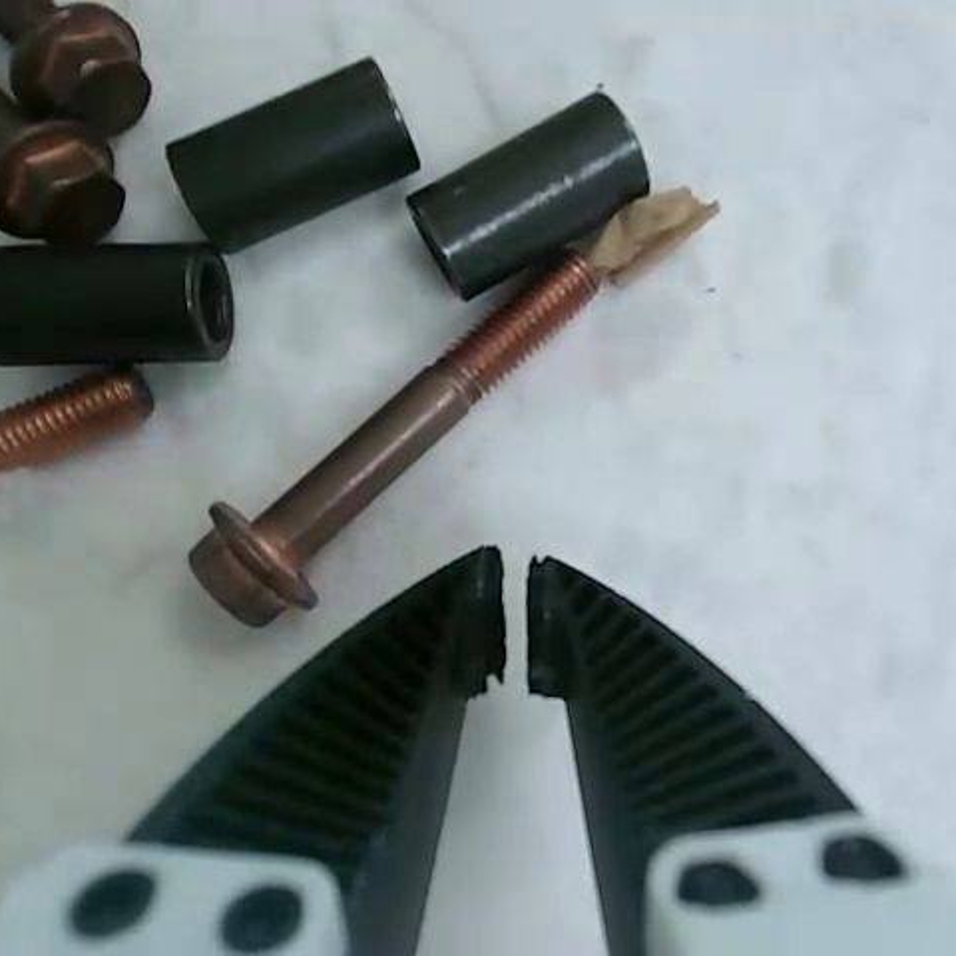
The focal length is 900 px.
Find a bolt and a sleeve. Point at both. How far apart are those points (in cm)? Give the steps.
Bolt: pixel (395, 441), depth: about 13.7 cm
Sleeve: pixel (526, 190), depth: about 13.6 cm
Offset across the image: about 4.3 cm
Depth offset = 13.7 - 13.6 = 0.1 cm
Straight-line distance = sqrt(offset across the image^2 + depth offset^2) = sqrt(4.3^2 + 0.1^2) = 4.3 cm
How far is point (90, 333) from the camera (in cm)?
13.3
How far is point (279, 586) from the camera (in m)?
0.13
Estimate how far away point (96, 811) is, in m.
0.14
